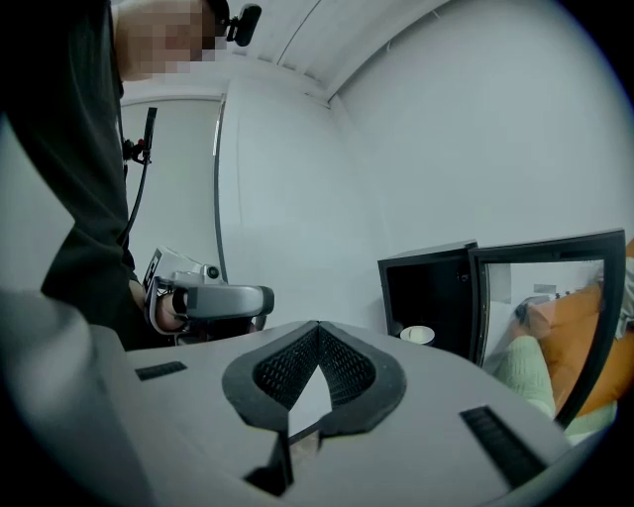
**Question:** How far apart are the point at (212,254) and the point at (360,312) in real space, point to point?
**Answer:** Roughly 37.8 in

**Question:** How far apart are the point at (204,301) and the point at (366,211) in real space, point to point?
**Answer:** Roughly 47.8 in

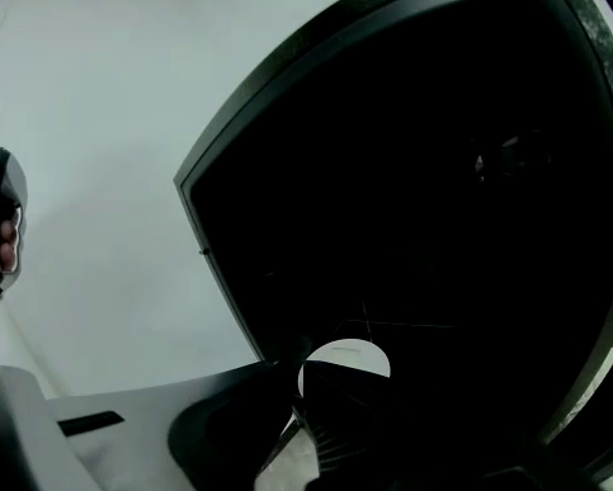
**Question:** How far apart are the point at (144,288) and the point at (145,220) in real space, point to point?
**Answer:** Roughly 7.2 in

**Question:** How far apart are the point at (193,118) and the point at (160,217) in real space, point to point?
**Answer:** Roughly 15.1 in

